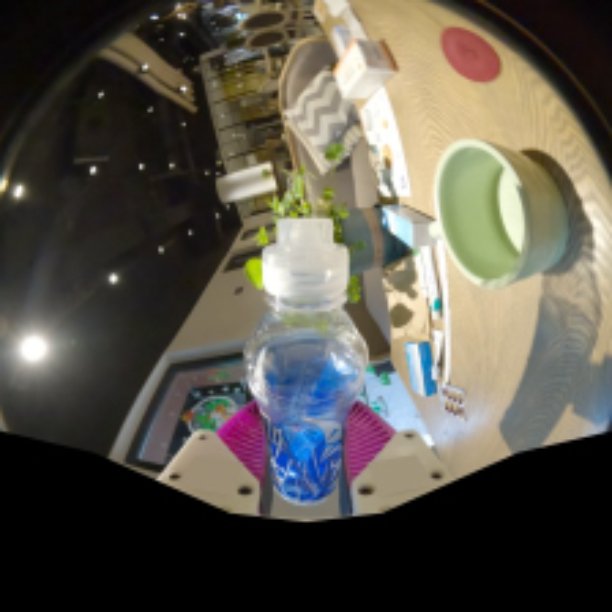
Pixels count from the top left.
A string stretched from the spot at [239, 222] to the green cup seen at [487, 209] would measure 6.609m.
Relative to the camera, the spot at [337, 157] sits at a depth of 0.422m.
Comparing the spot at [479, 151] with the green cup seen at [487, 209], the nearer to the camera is the spot at [479, 151].
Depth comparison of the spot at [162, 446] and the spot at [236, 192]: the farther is the spot at [236, 192].
